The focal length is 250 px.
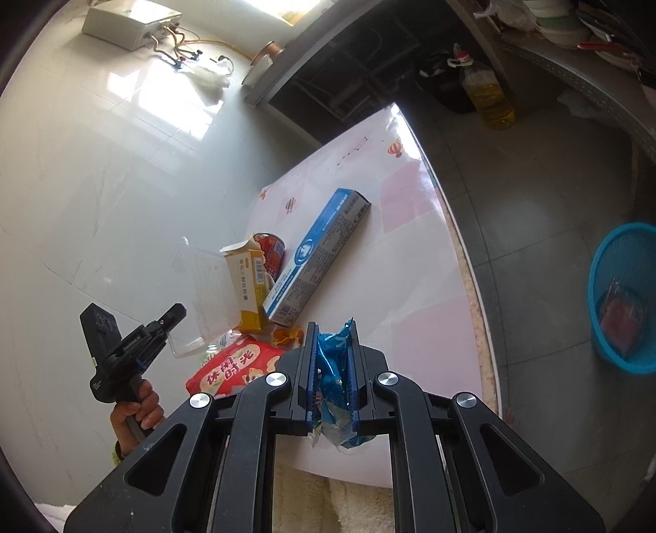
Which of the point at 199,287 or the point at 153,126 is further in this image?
the point at 153,126

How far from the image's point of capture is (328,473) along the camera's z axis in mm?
182

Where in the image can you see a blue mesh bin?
(623, 295)

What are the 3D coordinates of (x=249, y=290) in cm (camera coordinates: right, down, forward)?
(-12.3, 3.0, 34.8)

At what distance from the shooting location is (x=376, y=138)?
1.317 ft

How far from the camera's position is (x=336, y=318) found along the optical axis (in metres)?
0.278

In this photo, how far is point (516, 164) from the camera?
64.5cm

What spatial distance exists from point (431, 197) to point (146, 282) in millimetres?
657

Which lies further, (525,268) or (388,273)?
(525,268)

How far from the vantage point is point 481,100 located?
0.687m

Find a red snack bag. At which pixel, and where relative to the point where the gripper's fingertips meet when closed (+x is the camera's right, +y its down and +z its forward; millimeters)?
[234, 369], offset (-134, 95, 165)

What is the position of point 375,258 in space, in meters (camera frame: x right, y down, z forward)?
(0.044, -0.012, 0.274)

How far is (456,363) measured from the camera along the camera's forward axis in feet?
0.518

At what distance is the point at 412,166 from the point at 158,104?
3.245ft

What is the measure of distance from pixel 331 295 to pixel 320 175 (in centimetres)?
31.1

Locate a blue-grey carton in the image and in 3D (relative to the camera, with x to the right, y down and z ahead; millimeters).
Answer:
[320,254], at (-19, -19, 317)

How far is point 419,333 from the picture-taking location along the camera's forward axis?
0.193 m

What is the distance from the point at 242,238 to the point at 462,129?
3.384 ft

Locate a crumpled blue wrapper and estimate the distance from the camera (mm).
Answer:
[333,386], 94 mm

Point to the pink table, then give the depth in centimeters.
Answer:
[410,287], 22.1 centimeters

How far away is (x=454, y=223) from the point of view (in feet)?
0.707

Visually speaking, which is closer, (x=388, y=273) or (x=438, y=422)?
(x=438, y=422)

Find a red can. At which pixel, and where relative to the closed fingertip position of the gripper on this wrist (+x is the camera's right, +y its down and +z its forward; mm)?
(271, 250), offset (-111, -69, 293)
